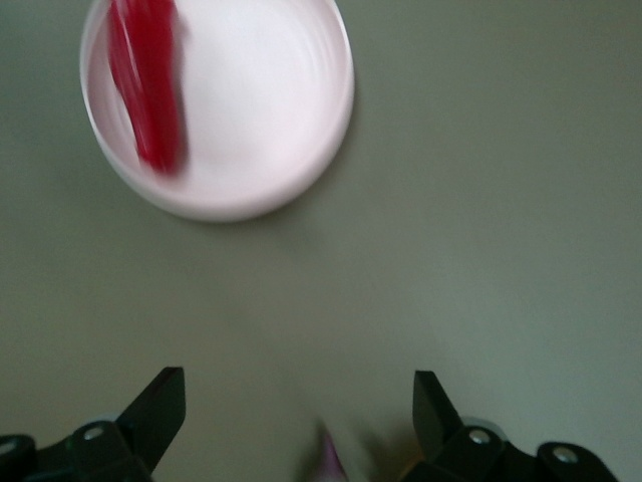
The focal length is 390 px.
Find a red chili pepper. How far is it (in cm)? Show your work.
Location: (141, 39)
Opposite edges: (117, 87), (172, 85)
Size in the image = sqrt((172 - 117)^2 + (87 - 85)^2) = 55 px
Physical size ≈ 3.7 cm
Depth = focal length * physical size / size in the image = 390 * 3.7 / 55 = 26.2 cm
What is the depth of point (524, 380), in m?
0.306
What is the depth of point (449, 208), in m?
0.302
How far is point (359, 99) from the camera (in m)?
0.301
